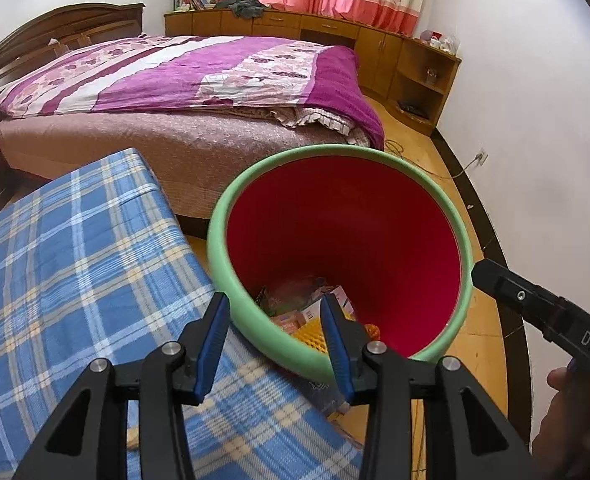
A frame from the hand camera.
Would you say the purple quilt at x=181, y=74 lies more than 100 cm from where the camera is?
No.
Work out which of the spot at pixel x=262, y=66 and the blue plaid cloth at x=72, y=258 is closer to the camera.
The blue plaid cloth at x=72, y=258.
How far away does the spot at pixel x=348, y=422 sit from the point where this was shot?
About 53.8 cm.
